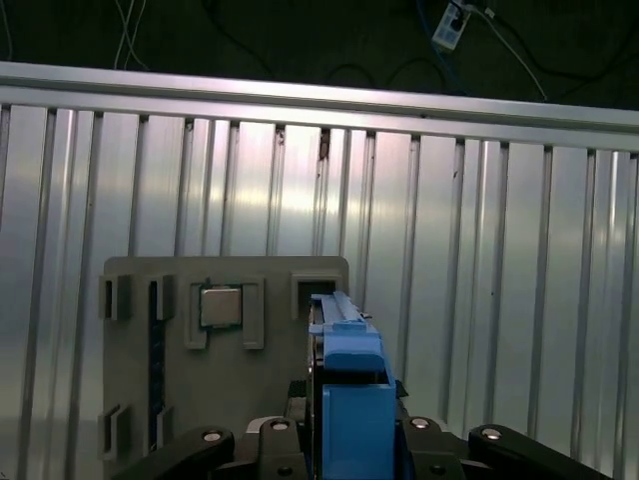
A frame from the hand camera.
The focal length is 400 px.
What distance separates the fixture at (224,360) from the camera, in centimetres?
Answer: Looks like 33.3 cm.
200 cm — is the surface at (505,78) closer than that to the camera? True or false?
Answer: true
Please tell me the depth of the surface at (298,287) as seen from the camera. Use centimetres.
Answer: It's about 31.2 cm away.
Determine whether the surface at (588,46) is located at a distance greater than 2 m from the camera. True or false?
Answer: false
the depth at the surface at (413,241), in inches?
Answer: Around 13.7 in.
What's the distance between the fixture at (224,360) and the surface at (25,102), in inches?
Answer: Around 11.2 in, point to point.
